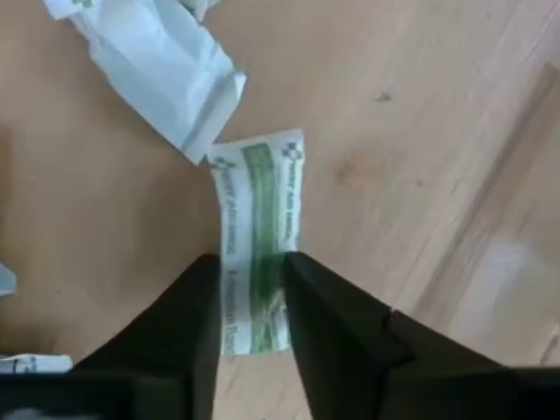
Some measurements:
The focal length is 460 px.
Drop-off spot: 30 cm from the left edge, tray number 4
Distance of point (399, 197) from camera < 6 cm?
Nope
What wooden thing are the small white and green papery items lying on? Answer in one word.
Table
How do the crumpled green-print packet at (157, 59) and point (359, 94) compare, which is closer to the camera?
Between the crumpled green-print packet at (157, 59) and point (359, 94), the one closer to the camera is the crumpled green-print packet at (157, 59).
Work out how much farther point (369, 56) lies from the camera than point (195, 9) does. A rough figure will do.
Measured from the camera, point (369, 56) sits behind point (195, 9) by 2 cm.
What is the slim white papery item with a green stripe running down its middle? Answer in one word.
Packet
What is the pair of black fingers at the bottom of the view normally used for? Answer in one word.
Gripping
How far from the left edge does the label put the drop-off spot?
The label puts the drop-off spot 30 cm from the left edge.
